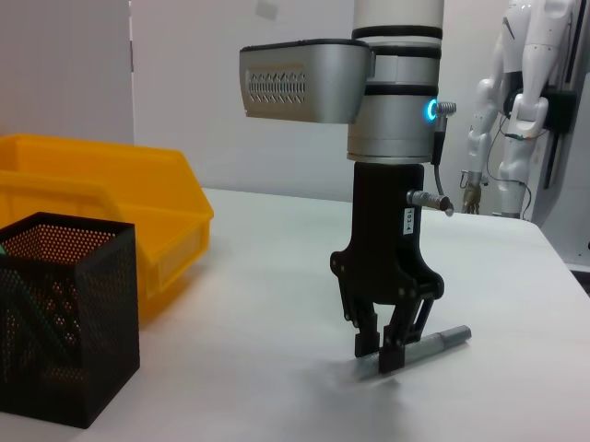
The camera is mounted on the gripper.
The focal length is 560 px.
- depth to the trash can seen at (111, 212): 428mm
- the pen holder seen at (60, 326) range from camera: 322mm
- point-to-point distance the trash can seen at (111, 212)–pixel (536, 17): 1673mm
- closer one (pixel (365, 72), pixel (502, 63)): Pixel (365, 72)
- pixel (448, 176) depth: 2539mm
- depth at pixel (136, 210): 563mm
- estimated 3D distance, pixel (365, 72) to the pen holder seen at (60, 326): 221mm
